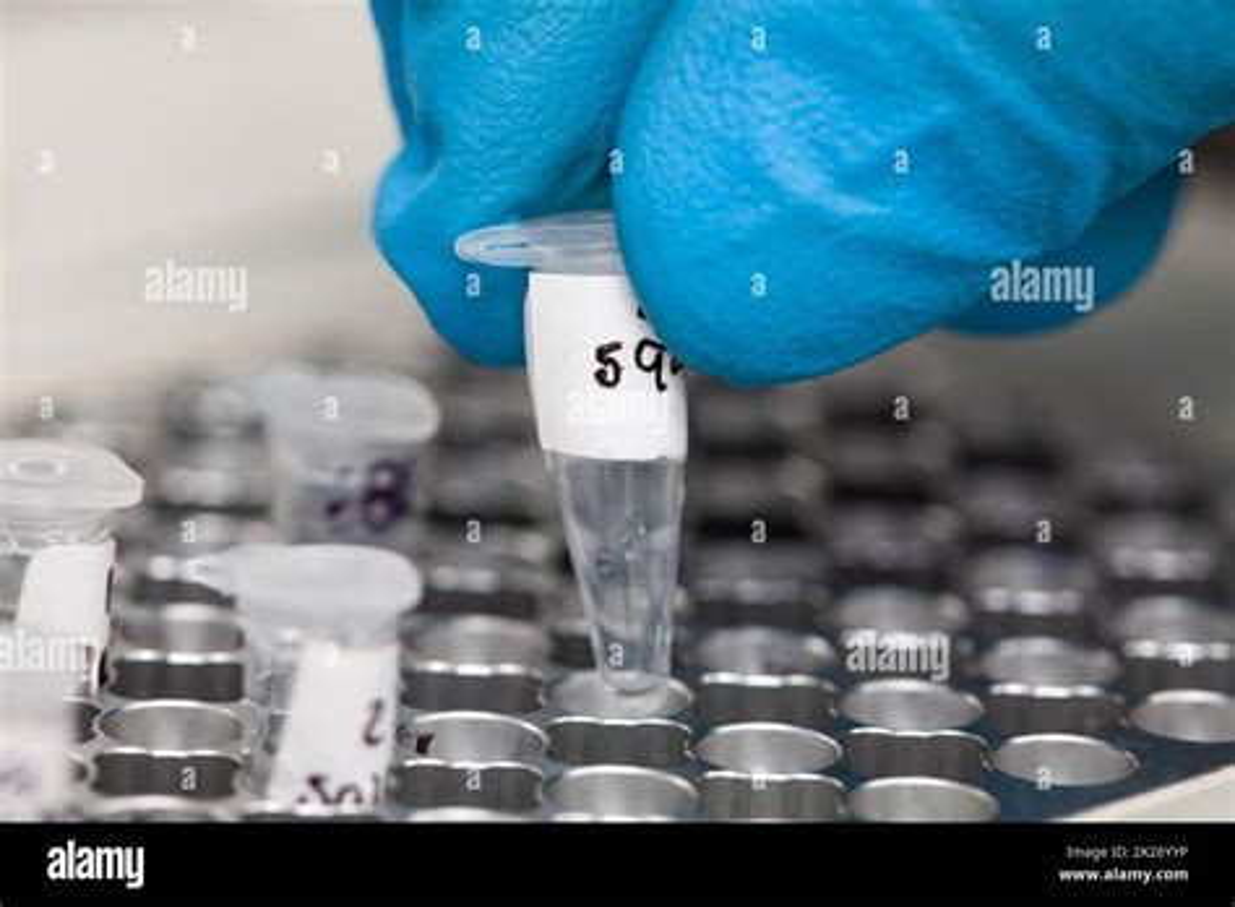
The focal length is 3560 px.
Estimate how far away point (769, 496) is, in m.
0.32
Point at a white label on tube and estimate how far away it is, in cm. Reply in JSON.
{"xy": [600, 371], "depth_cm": 24.4}
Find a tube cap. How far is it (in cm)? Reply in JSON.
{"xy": [548, 243], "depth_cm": 24.5}
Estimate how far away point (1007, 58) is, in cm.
23.6
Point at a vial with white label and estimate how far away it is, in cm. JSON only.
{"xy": [603, 436], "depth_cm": 24.5}
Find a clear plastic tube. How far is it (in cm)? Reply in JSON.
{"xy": [321, 663], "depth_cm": 24.1}
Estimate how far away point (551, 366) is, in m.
0.24
